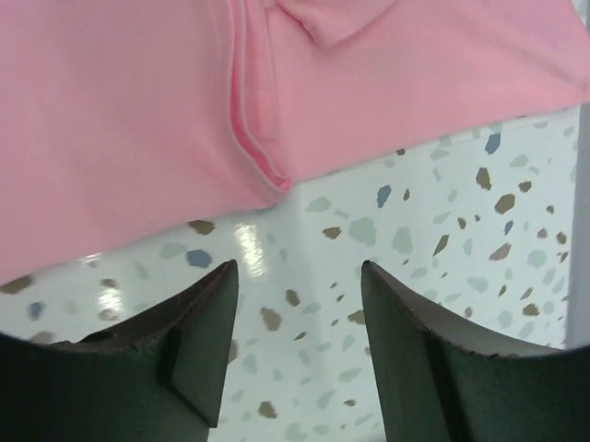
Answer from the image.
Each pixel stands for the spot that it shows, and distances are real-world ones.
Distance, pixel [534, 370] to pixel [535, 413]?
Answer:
0.006 meters
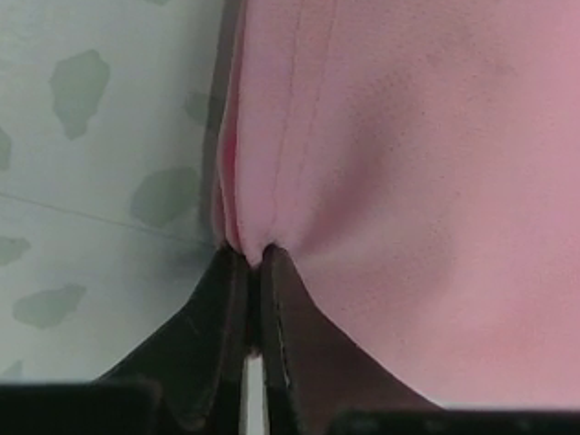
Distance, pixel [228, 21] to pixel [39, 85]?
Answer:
0.036 meters
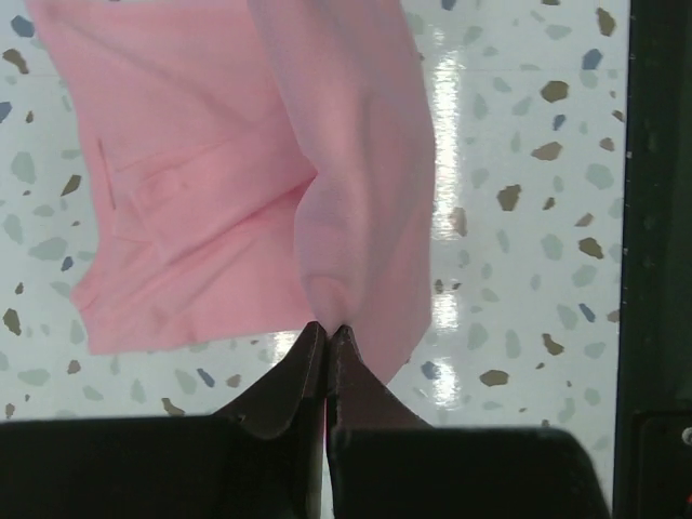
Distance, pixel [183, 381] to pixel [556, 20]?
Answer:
0.356 meters
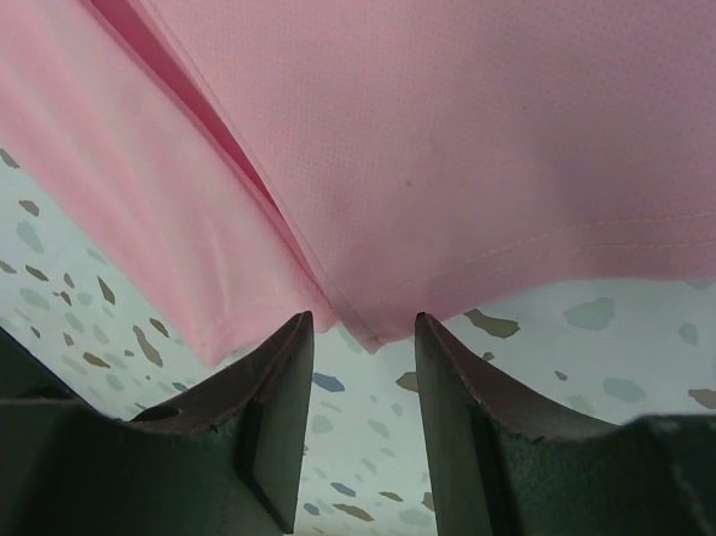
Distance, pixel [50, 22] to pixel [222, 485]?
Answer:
0.152 meters
